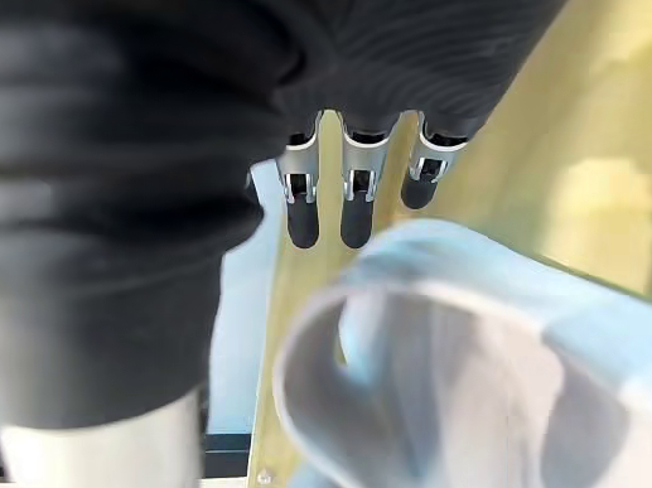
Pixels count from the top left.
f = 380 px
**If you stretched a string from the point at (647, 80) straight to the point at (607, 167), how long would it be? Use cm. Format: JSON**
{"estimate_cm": 2.7}

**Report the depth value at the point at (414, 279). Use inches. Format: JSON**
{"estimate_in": 5.4}

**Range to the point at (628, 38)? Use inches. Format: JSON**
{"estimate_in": 4.5}

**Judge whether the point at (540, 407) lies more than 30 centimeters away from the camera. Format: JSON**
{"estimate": false}

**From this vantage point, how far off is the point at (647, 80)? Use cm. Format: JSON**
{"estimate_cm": 11.2}

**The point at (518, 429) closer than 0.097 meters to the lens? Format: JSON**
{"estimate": false}

